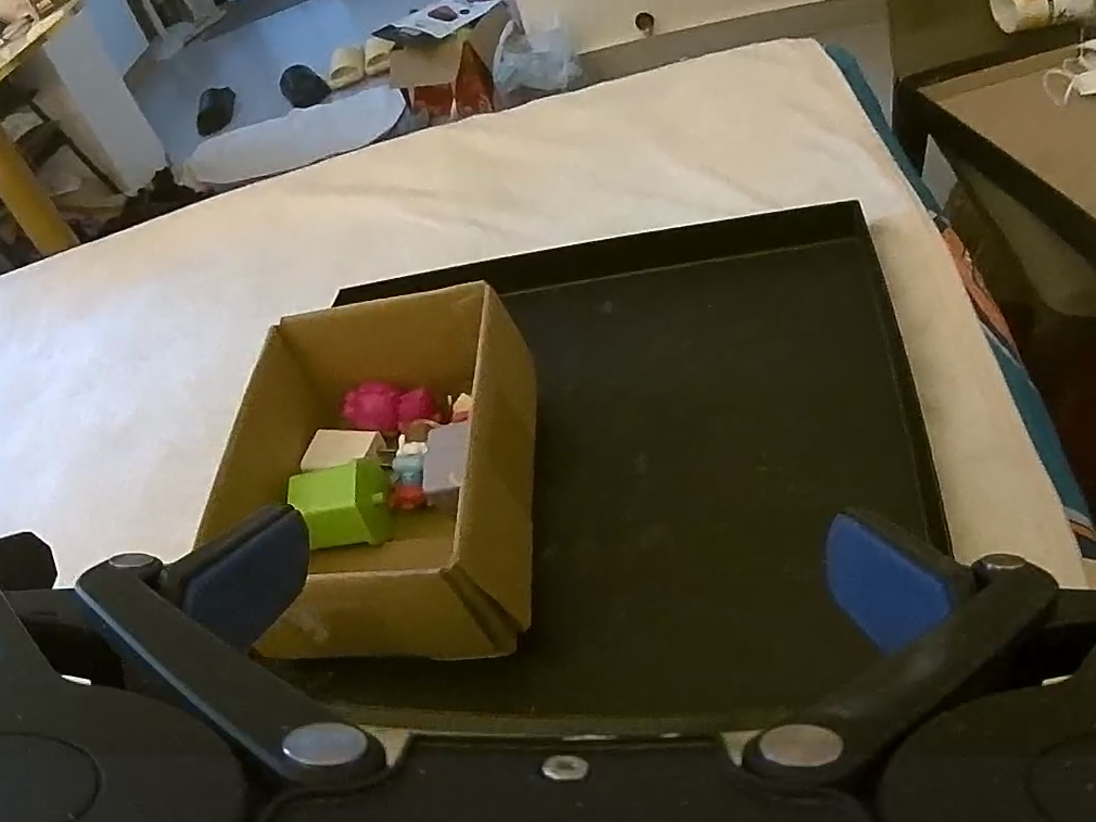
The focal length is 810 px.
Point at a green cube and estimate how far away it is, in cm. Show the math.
Pixel: (340, 504)
Edges: (335, 467), (344, 545)
Size in pixels = √((344 − 335)² + (545 − 467)²) = 79 px
Actual size ≈ 4.4 cm
Depth = focal length × actual size ÷ size in pixels = 810 × 4.4 ÷ 79 = 45.1 cm
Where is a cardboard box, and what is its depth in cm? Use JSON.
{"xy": [448, 587], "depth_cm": 32.7}
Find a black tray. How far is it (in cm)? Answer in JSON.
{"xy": [726, 396], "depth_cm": 47.7}
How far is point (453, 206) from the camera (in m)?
0.702
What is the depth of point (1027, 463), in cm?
37.6
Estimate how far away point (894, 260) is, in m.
0.499
